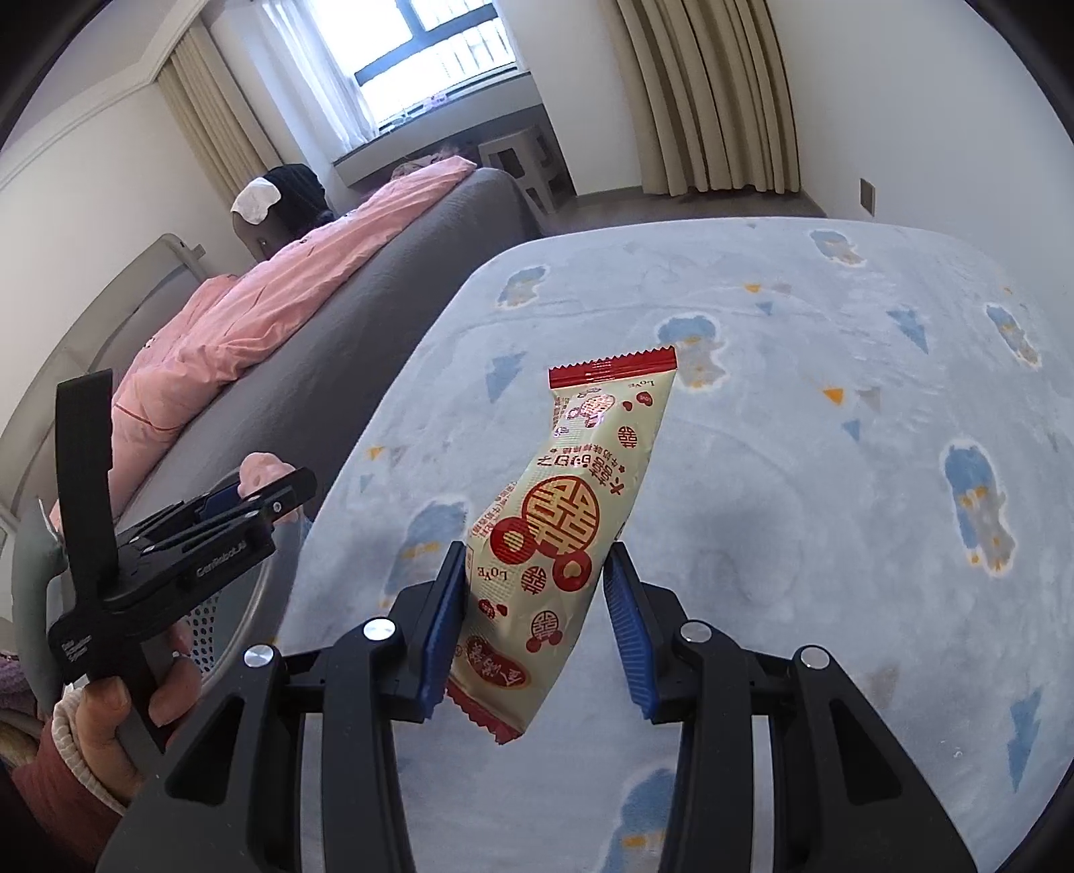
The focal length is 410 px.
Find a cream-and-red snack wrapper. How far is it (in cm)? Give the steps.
Position in the image: (571, 509)
Edge pixels: (490, 506), (608, 554)
Size in the image = sqrt((608 - 490)**2 + (554 - 506)**2) = 127 px
Real size ~ 3.4 cm
Depth = focal length * real size / size in the image = 410 * 3.4 / 127 = 11.0 cm
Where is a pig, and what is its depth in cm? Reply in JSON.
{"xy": [261, 470], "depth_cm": 19.7}
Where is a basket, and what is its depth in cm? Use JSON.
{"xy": [202, 618], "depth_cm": 34.1}
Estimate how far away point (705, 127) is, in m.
1.169
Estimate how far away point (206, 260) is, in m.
1.808
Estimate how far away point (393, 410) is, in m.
0.348
